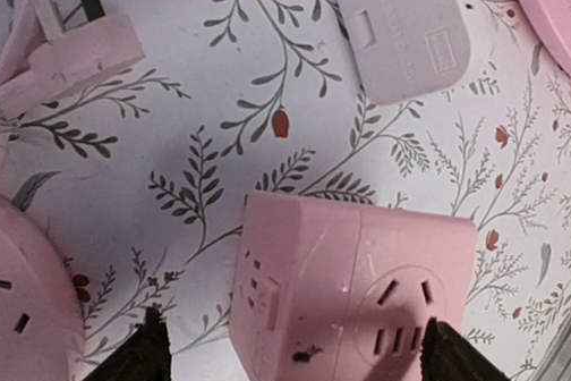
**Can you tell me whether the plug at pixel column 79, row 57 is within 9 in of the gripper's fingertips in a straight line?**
Yes

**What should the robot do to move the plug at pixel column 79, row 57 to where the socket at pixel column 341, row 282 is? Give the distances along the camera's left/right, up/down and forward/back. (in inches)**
Right: 2.8 in, down: 2.3 in and back: 0.1 in

